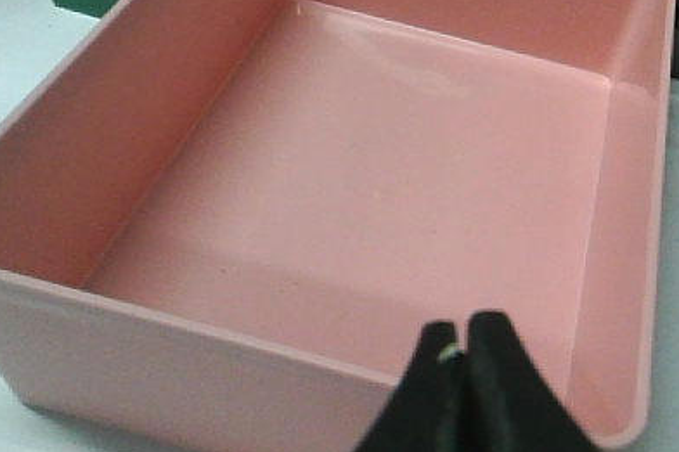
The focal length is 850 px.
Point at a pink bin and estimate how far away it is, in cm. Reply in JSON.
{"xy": [366, 116], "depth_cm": 48.2}
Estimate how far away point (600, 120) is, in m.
0.51
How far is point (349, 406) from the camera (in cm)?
27.2
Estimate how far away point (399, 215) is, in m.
0.43
